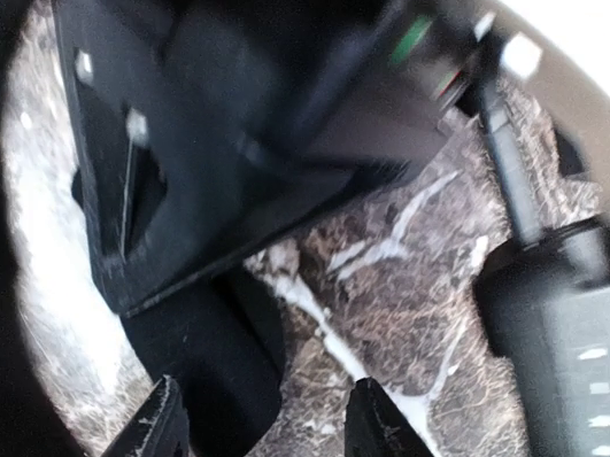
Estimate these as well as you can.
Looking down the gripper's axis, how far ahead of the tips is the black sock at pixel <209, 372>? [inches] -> 0.7 inches
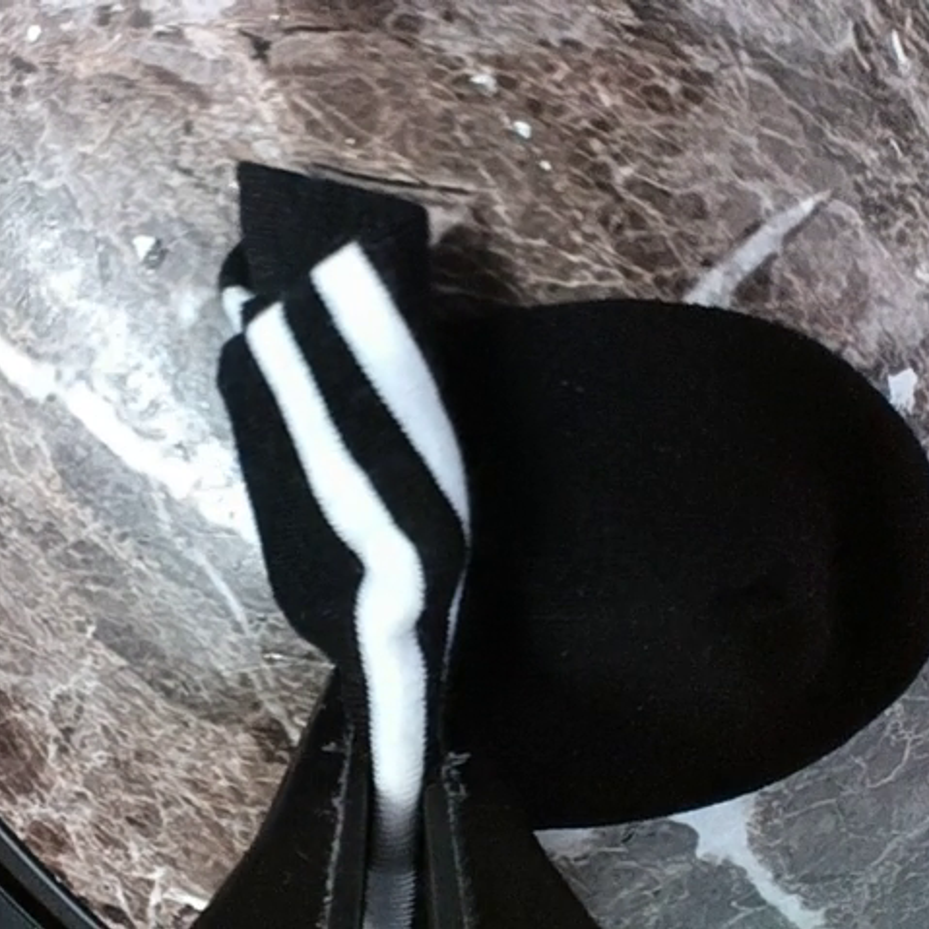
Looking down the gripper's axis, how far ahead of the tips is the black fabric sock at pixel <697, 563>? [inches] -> 0.5 inches
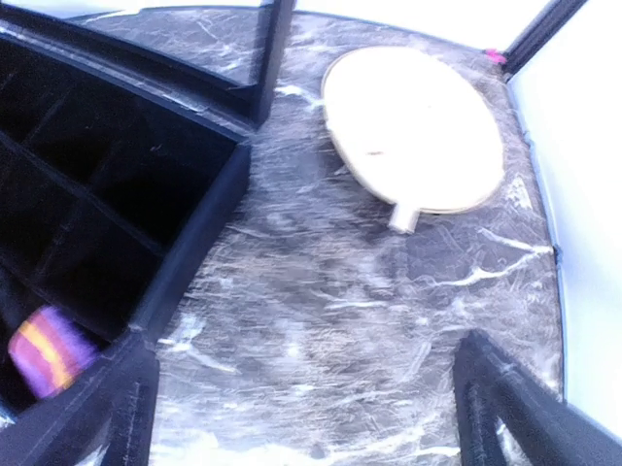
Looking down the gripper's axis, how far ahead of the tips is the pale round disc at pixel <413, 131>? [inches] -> 10.5 inches
